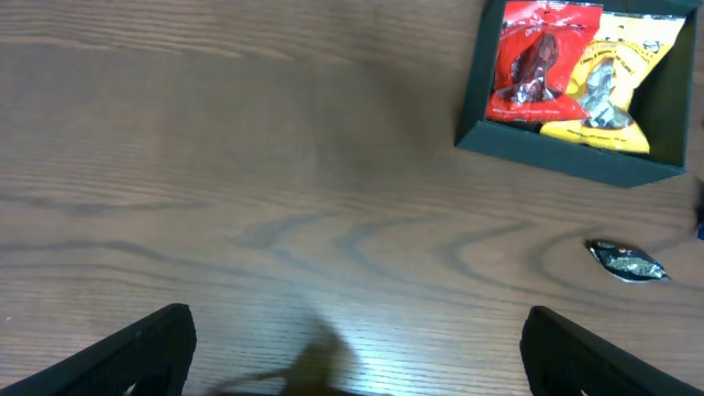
Is the box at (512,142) within a radius of 0.1 metres around the gripper fingertips?
No.
Where is the red snack packet left-right relative to the gripper fingers, and how far?
0.205 metres right.
How much further along its pointing direction must the tool tip go to reach the level of the red snack packet?
0.339 metres.
